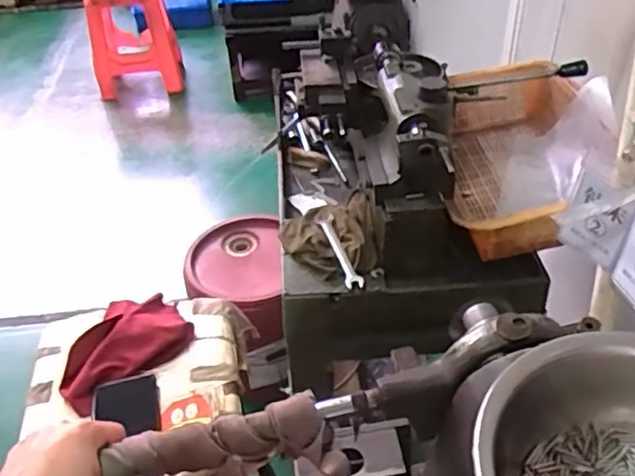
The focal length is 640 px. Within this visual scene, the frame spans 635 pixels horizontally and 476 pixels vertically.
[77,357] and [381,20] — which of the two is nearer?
[77,357]

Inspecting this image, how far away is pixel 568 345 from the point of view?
372 millimetres

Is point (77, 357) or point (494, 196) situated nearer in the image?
point (77, 357)

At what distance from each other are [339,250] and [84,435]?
50.5 centimetres

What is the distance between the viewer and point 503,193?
40.71 inches

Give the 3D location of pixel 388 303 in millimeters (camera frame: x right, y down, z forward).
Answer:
(99, 91, 880)

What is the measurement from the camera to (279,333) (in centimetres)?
142.7

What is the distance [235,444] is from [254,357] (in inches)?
38.91

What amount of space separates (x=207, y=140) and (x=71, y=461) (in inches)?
101.41

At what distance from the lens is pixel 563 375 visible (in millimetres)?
374

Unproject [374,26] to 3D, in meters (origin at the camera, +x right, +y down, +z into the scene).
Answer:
(0.094, -0.345, 1.035)

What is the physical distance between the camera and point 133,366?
2.629 feet

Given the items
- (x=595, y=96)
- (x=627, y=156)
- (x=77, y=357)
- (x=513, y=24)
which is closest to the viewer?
(x=627, y=156)

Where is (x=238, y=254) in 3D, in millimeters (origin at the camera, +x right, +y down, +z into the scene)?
(-189, 40, 1532)

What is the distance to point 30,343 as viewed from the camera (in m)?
1.846

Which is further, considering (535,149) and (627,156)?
(535,149)

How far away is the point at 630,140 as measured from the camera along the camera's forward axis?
1.755ft

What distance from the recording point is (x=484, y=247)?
88.7cm

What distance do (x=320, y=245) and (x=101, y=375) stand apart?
33.5 centimetres

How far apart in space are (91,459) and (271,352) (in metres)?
0.995

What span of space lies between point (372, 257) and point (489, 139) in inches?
16.63

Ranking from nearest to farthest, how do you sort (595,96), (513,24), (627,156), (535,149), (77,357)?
(627,156), (77,357), (595,96), (535,149), (513,24)

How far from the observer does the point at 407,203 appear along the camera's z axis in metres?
0.848
